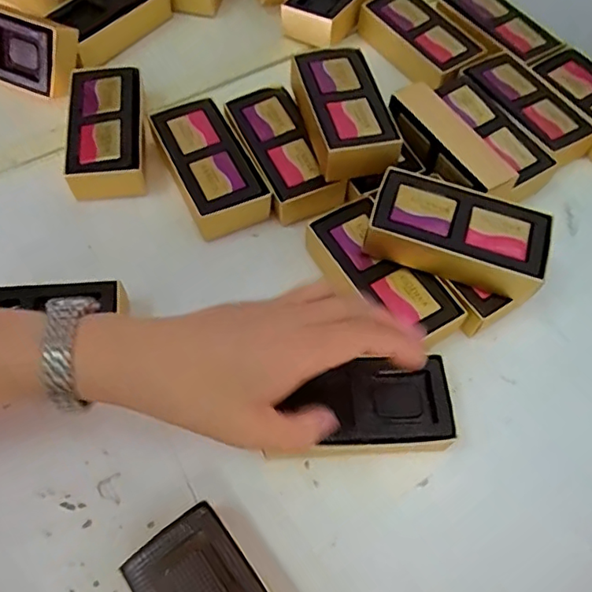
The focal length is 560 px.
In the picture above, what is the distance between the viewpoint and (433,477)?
0.34 metres

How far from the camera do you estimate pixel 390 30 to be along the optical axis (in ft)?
1.71

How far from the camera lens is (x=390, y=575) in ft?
1.03

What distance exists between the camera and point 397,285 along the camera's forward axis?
374mm

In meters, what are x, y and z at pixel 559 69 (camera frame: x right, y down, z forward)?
(0.234, -0.201, 0.493)

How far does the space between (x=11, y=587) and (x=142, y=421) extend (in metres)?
0.11

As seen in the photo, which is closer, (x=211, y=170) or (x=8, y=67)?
(x=211, y=170)

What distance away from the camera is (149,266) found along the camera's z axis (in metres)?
0.41

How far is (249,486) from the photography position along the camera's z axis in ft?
1.10

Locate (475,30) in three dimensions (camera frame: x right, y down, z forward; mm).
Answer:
(165, -245, 512)

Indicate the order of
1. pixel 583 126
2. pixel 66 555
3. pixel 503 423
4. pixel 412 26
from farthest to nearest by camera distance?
pixel 412 26
pixel 583 126
pixel 503 423
pixel 66 555

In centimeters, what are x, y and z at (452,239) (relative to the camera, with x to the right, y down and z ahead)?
(10.0, -3.6, 35.4)

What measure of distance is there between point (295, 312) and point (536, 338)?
205 millimetres

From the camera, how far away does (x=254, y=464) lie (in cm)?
33.8

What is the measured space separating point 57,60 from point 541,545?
497 mm

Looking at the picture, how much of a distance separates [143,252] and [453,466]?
26.0cm

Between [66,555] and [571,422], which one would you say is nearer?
[66,555]

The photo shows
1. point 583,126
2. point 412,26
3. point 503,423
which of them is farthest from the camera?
point 412,26

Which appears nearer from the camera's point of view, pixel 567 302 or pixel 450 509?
pixel 450 509

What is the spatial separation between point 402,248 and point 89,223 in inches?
9.31

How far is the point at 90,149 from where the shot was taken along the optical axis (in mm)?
420

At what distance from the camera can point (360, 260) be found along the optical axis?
1.257ft

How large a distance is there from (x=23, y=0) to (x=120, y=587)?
0.51 meters
